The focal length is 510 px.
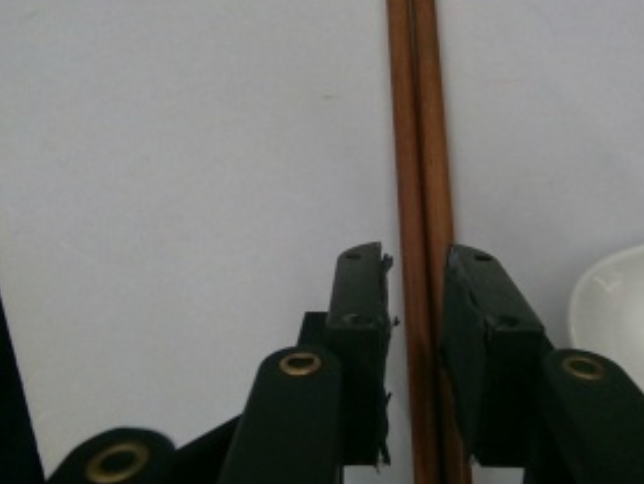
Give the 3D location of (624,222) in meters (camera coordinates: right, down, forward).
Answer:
(0.083, -0.005, 0.132)

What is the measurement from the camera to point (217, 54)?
172 mm

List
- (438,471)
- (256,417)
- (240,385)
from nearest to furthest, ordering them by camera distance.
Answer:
(256,417)
(438,471)
(240,385)

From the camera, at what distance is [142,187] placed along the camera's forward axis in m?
0.154

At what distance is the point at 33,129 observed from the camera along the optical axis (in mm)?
167

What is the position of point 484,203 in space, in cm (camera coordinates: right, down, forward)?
(4.6, -1.1, 13.9)

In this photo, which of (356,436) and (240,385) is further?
(240,385)

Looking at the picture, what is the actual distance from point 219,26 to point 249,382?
0.121 metres

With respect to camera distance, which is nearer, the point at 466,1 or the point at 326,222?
the point at 326,222

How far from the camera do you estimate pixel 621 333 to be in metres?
0.110

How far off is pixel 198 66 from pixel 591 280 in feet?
0.446

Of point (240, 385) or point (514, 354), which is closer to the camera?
point (514, 354)

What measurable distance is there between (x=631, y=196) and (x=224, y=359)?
119 millimetres

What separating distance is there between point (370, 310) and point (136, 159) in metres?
0.110

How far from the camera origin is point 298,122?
0.158 meters

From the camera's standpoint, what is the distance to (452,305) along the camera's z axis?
0.084m

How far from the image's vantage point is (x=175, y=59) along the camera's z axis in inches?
6.83

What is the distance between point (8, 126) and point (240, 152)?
0.252 feet

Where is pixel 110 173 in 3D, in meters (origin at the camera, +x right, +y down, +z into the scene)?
(-0.063, -0.021, 0.157)

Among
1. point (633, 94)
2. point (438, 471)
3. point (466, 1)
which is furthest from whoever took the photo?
point (466, 1)

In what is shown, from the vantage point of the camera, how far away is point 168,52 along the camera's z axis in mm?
175

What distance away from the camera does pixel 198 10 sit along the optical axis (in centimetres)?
18.2

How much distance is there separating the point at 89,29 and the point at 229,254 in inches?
4.10
